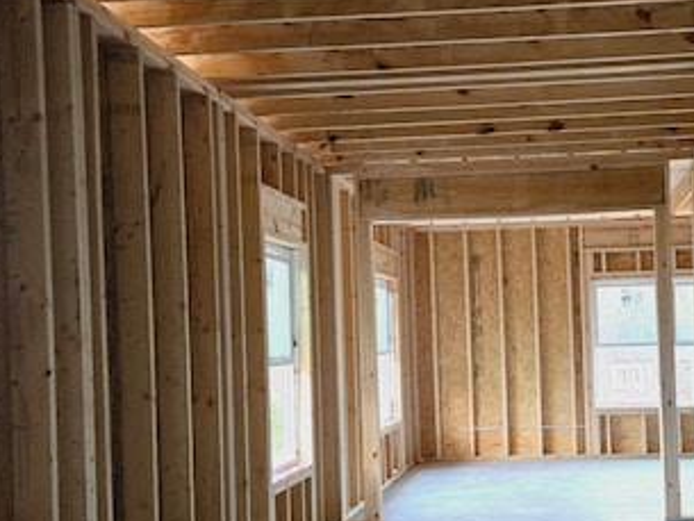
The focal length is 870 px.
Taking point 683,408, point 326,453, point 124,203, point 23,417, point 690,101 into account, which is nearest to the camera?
point 23,417

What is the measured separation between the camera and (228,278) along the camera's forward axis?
16.6 ft

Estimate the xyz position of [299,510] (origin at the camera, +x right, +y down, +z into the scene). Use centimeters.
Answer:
(-34, 180, 623)

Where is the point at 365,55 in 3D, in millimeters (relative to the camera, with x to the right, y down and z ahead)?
(113, -1041, 4640)

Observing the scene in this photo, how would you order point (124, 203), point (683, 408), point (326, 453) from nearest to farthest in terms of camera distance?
point (124, 203) < point (326, 453) < point (683, 408)

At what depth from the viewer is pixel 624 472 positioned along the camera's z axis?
9093 millimetres

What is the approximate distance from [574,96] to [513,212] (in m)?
1.75

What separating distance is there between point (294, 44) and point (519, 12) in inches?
42.8

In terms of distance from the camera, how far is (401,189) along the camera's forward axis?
7.07 metres

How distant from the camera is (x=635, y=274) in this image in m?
10.6

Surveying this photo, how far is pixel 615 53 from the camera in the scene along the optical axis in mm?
4359

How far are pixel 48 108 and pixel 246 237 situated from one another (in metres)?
2.14

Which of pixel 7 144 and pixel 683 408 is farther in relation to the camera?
pixel 683 408

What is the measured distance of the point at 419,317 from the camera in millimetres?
11251

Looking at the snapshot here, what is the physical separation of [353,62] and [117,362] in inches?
75.3

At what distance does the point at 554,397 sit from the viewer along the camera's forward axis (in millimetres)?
10796

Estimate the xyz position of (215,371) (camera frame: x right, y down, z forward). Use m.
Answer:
(-0.69, 0.60, 4.78)

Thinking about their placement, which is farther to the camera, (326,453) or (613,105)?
(326,453)

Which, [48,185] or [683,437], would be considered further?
[683,437]

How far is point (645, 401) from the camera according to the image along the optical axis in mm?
10473

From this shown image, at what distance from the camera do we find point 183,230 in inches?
178

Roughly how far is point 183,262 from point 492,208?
3086 mm

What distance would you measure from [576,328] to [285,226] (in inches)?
220
